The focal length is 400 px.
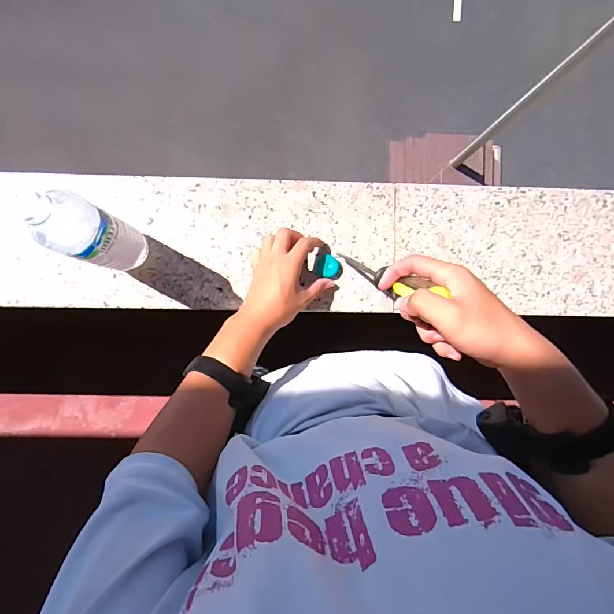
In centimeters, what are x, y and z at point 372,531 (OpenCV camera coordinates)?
(4.0, 13.6, 24.1)

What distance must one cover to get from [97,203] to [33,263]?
4.77 inches

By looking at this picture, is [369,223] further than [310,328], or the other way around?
[310,328]

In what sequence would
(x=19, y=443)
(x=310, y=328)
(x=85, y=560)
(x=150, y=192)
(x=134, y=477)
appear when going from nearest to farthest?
(x=85, y=560) < (x=134, y=477) < (x=150, y=192) < (x=310, y=328) < (x=19, y=443)

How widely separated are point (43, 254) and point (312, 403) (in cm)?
42.6

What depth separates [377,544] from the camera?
23.3 centimetres

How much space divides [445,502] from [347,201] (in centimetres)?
42.1

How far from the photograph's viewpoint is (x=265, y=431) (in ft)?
1.39

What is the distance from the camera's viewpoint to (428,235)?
576 mm

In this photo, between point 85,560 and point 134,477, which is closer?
point 85,560

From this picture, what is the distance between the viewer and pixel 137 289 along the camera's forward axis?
0.56 meters

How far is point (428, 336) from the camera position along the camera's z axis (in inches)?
15.09

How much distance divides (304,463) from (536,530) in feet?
0.55

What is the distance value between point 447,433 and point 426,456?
100 millimetres

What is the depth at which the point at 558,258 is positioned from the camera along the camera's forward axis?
585 mm

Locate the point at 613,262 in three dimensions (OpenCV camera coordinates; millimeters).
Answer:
(453, -65, 589)

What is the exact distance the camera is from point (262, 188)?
563mm

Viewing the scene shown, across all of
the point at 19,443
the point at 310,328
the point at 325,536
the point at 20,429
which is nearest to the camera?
the point at 325,536

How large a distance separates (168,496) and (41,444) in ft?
6.22

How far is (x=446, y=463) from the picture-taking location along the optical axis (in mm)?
279

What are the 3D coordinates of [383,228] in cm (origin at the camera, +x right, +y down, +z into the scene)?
(11.0, -11.2, 57.2)

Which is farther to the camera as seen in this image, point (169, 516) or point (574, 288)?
point (574, 288)

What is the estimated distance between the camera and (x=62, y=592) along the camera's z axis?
0.27 meters
